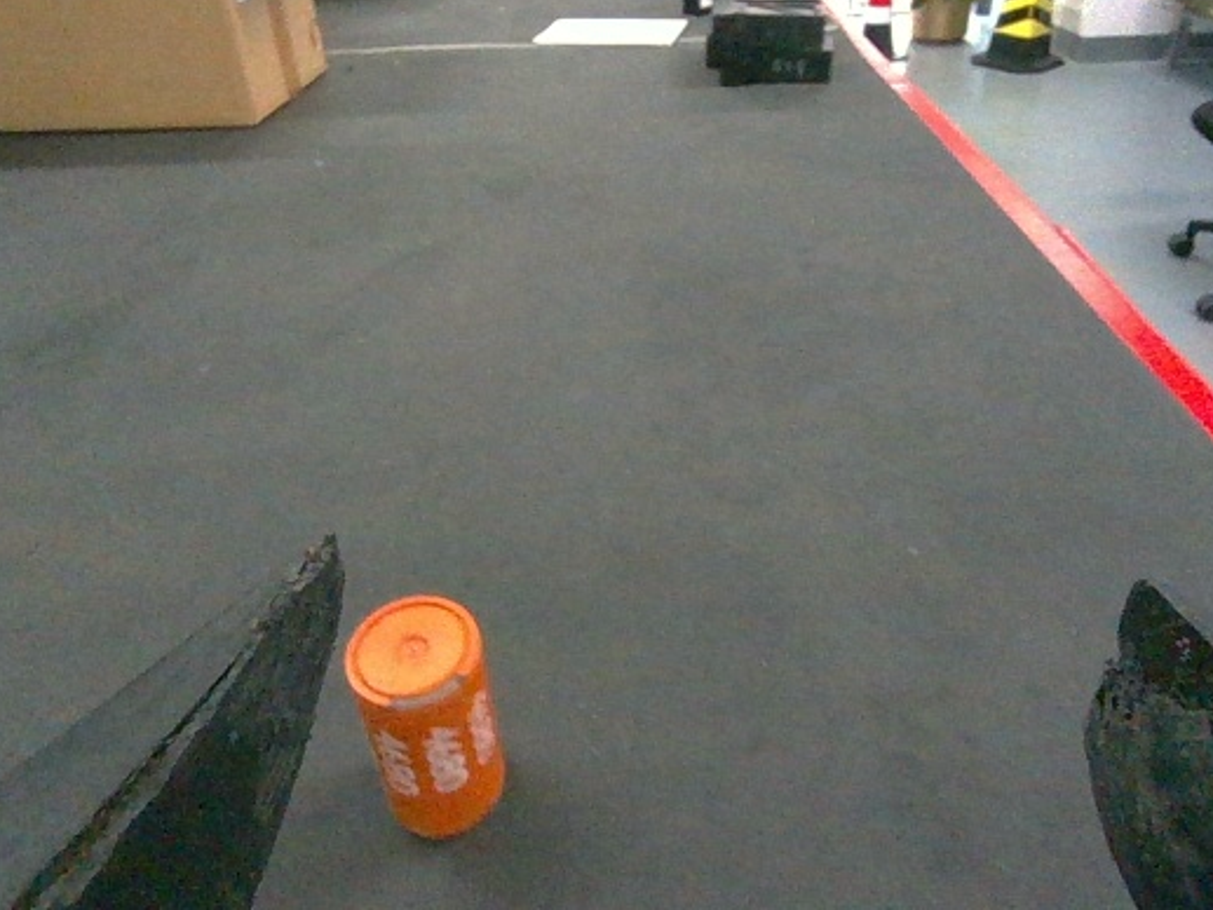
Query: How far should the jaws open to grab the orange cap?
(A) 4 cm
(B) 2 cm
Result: A
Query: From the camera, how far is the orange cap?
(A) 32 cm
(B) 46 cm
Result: A
